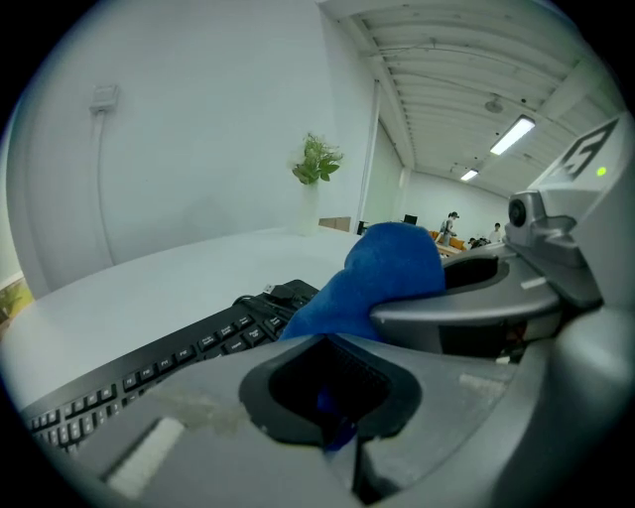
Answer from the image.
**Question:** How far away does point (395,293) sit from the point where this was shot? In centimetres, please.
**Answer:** It's 8.2 centimetres away.

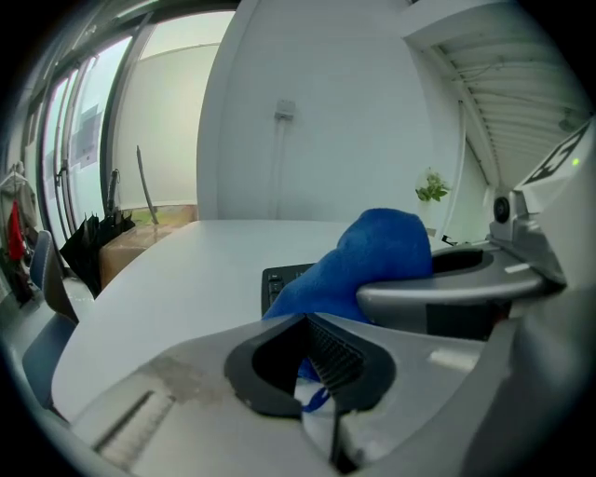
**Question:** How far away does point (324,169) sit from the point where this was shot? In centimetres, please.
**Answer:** It's 66.4 centimetres away.

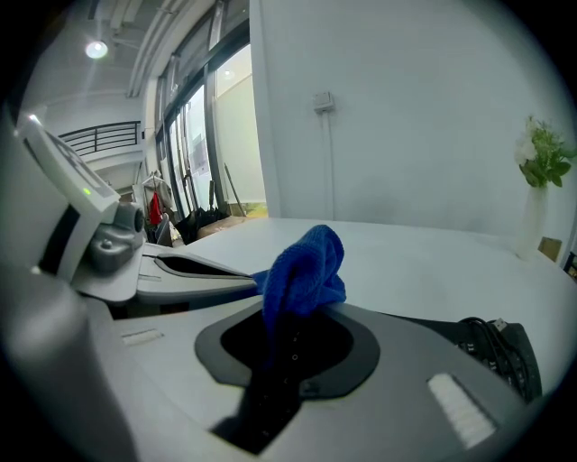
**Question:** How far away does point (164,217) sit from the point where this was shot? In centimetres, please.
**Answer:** It's 76.7 centimetres away.

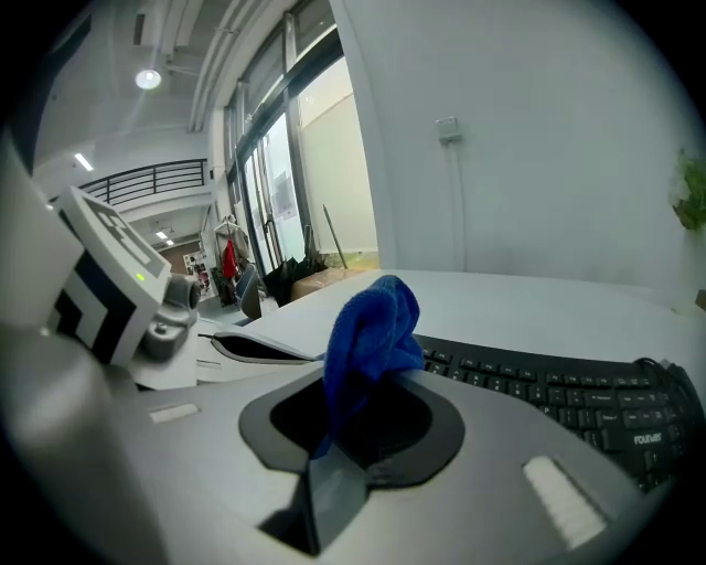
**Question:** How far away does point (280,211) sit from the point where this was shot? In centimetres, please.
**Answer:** It's 181.9 centimetres away.

